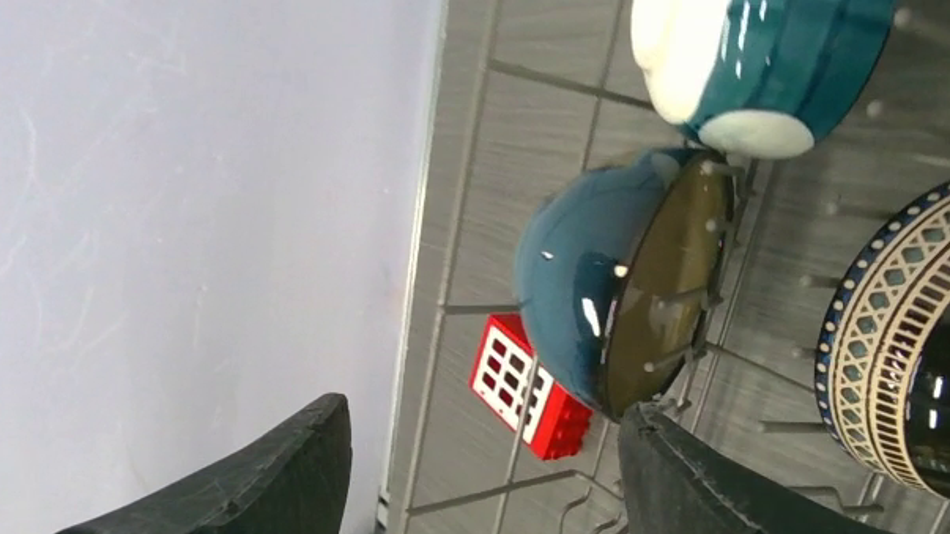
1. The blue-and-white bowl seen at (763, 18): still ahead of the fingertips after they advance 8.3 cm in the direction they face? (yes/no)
yes
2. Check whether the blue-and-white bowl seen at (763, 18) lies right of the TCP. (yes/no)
yes
